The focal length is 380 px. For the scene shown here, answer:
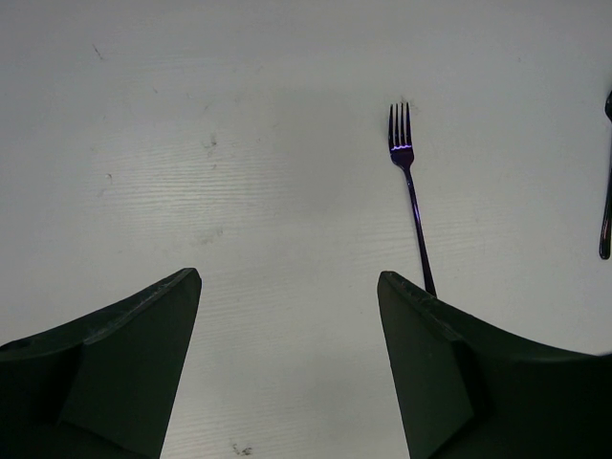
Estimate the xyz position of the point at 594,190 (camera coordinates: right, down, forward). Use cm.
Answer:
(30.6, -4.7, 38.7)

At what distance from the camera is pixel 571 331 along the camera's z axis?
36.9 centimetres

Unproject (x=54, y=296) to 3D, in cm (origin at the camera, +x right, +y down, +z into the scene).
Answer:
(-20.8, 5.1, 31.1)

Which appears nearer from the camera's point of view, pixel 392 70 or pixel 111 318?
pixel 111 318

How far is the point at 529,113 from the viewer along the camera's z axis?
38.6 cm

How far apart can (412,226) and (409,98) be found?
12.7 centimetres

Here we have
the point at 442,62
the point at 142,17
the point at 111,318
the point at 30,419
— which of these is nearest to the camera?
the point at 30,419

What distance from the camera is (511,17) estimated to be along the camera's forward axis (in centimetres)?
39.4

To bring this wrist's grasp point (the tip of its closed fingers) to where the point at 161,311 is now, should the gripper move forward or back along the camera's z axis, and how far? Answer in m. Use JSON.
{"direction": "back", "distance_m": 0.038}

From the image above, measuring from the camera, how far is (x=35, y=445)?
0.06m

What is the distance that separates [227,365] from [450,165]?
11.16 inches

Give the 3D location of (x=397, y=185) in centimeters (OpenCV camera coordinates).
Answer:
(9.1, -4.8, 35.9)

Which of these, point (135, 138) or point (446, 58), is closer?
point (135, 138)

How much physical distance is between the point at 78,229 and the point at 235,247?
5.28 inches

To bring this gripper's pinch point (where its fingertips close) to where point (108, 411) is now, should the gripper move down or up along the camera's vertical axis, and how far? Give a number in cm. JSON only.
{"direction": "down", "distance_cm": 2.2}

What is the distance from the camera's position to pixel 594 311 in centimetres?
37.4

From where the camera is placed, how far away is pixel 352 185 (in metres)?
0.35

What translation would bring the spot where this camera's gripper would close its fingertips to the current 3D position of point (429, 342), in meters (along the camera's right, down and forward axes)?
(0.037, 0.009, -0.058)

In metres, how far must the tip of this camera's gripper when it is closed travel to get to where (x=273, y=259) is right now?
0.19

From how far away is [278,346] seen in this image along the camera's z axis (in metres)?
0.33

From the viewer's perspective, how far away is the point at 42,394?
0.201 feet

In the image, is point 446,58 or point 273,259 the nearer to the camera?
point 273,259

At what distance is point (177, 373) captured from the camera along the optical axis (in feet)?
0.41

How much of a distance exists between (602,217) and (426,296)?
0.39 meters

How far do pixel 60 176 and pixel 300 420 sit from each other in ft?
0.98

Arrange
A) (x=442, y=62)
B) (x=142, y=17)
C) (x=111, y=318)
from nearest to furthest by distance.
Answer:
1. (x=111, y=318)
2. (x=142, y=17)
3. (x=442, y=62)

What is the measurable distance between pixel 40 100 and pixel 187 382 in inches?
10.93
